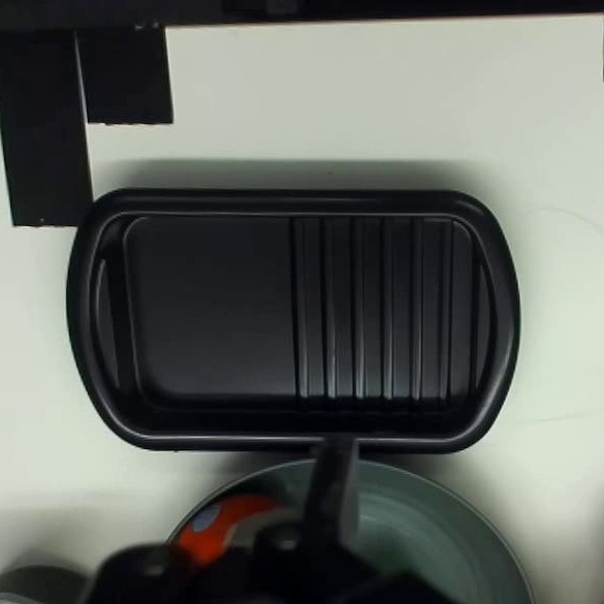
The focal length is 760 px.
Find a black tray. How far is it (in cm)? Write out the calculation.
Pixel: (291, 316)
Endpoints: (69, 319), (517, 322)
Apparent size = √((517 − 69)² + (322 − 319)²) = 448 px
Actual size ≈ 25.5 cm
Distance = focal length × actual size / apparent size = 760 × 25.5 / 448 = 43.3 cm
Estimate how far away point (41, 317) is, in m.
0.471
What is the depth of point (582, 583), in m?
0.504
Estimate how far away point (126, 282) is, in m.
0.453
